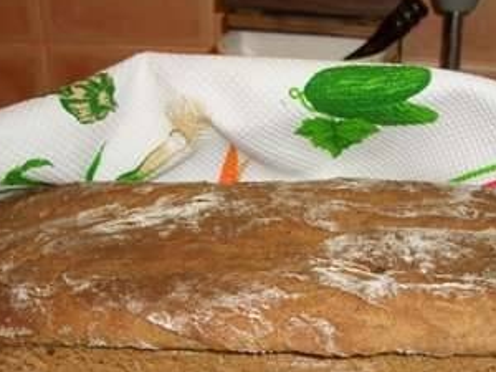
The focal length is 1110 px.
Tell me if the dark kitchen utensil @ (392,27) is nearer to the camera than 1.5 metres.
Yes.
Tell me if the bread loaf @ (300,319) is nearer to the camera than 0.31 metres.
No.
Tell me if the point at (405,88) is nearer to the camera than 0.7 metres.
Yes.
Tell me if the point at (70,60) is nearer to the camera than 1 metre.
Yes.
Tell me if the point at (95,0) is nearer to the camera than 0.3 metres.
No.
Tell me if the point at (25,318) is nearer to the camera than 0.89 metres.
Yes.
